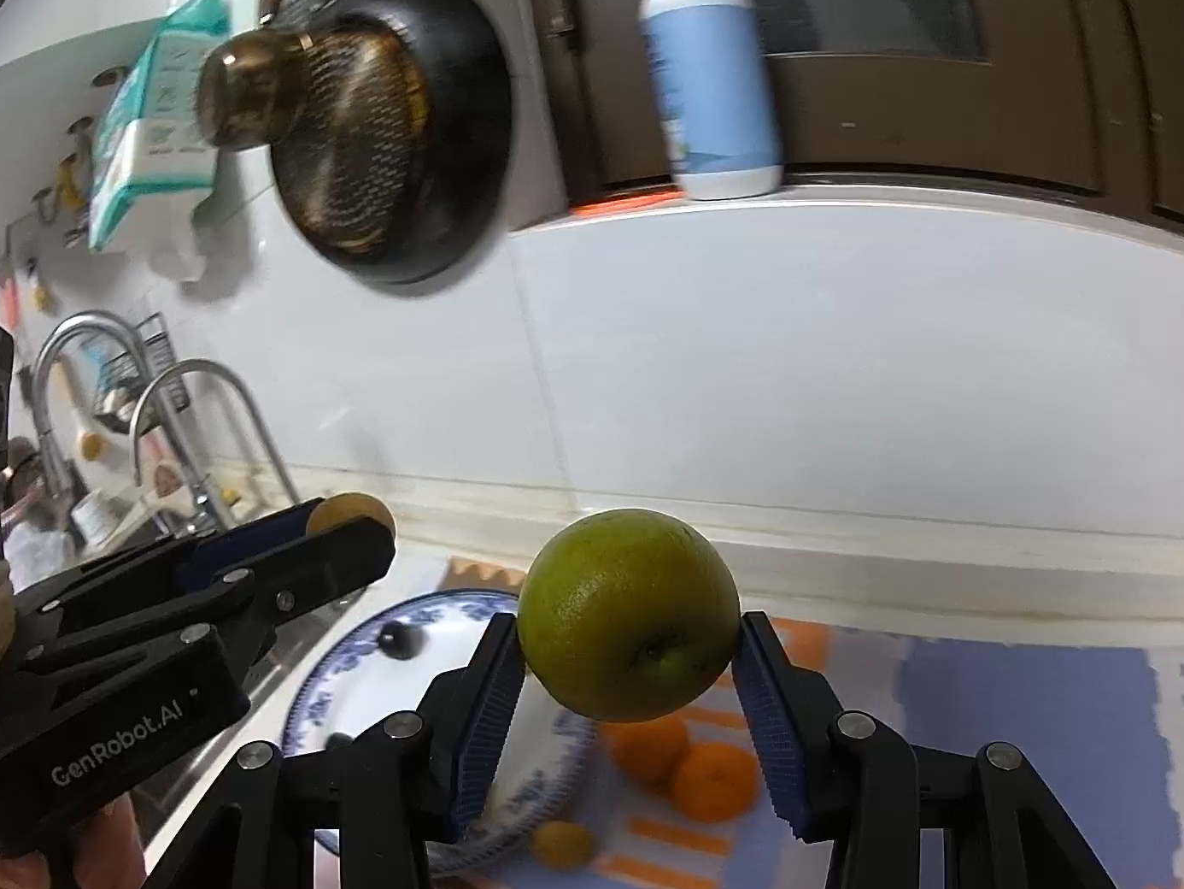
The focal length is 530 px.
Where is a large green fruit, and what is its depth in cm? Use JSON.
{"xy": [630, 615], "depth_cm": 9.3}
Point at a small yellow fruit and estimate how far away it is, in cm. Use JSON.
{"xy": [563, 844], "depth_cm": 19.8}
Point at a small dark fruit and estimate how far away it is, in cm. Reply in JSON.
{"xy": [399, 640], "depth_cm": 32.8}
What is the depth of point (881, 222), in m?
0.209
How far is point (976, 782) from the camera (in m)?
0.056
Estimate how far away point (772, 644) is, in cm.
9.8
